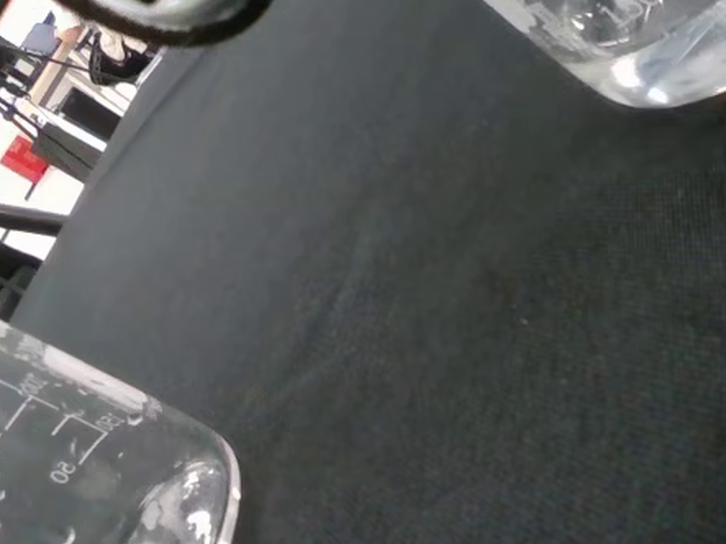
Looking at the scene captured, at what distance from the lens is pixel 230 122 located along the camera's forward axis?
0.40 metres

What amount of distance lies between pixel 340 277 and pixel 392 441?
0.06 meters

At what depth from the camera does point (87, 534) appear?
0.17 metres

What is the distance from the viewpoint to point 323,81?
312mm

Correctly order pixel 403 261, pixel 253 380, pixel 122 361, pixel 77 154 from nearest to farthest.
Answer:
pixel 403 261
pixel 253 380
pixel 122 361
pixel 77 154

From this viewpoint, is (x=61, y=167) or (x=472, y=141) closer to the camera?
(x=472, y=141)

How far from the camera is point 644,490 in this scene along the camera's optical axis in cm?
10.2

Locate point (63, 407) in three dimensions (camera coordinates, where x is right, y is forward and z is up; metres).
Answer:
(-0.051, 0.175, -0.023)

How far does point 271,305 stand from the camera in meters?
0.23

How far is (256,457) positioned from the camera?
0.629 feet

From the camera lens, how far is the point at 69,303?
492mm

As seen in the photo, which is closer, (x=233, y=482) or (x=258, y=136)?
(x=233, y=482)

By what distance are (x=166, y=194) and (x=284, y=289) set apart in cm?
21.7

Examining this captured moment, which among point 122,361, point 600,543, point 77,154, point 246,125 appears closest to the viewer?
point 600,543

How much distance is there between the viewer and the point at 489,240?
160mm

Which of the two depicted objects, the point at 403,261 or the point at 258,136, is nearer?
the point at 403,261

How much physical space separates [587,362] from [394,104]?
0.429ft

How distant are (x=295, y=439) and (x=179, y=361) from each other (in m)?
0.10

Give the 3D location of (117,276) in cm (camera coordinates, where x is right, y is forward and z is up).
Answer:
(-10.3, 42.6, -0.2)

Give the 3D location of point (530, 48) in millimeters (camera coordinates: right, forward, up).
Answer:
(32, 189, 43)

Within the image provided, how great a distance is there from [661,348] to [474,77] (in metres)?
0.11

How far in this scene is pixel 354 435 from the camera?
0.16 m

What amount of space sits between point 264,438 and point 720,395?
11.0cm
